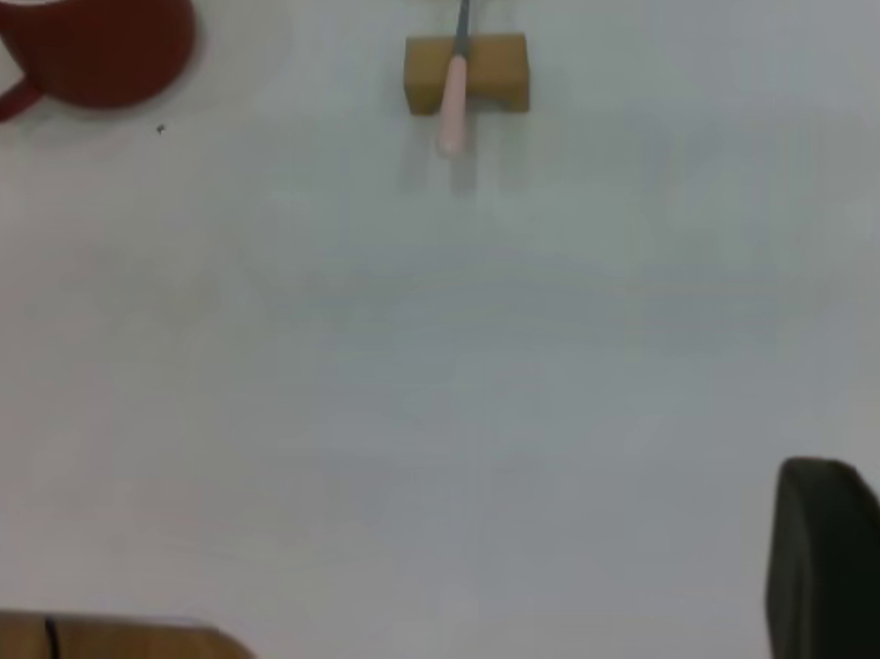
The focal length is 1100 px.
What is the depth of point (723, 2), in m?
0.599
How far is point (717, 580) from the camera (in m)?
0.459
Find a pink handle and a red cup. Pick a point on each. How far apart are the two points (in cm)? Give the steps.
Pink handle: at (449, 142), depth: about 53.0 cm
Red cup: at (100, 44), depth: about 54.9 cm
Difference across the image: about 18.1 cm
Depth difference = 54.9 - 53.0 = 1.9 cm
Straight-line distance = sqrt(difference across the image^2 + depth difference^2) = sqrt(18.1^2 + 1.9^2) = 18.2 cm
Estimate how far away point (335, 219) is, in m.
0.553
